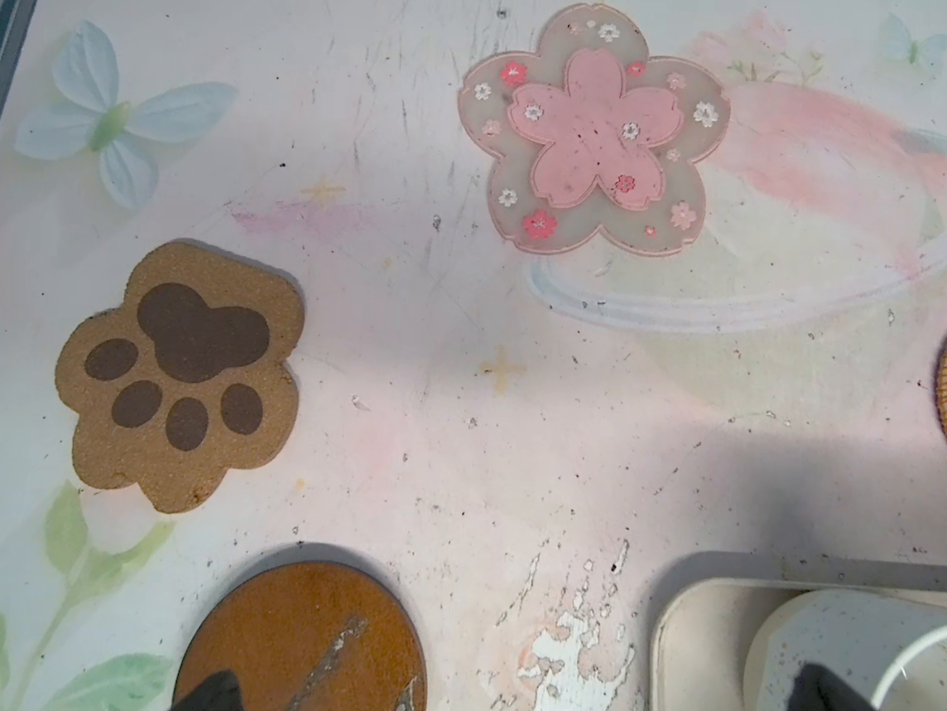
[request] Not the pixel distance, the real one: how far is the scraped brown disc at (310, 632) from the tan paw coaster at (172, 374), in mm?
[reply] 136 mm
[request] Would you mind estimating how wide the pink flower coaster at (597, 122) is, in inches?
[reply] 5.9 in
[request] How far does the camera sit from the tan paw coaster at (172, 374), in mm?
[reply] 277 mm
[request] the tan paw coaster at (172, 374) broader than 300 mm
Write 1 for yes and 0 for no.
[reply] 0
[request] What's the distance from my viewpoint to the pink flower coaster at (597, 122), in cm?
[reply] 32.1 cm
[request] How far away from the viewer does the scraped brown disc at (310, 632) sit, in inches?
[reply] 9.9 in
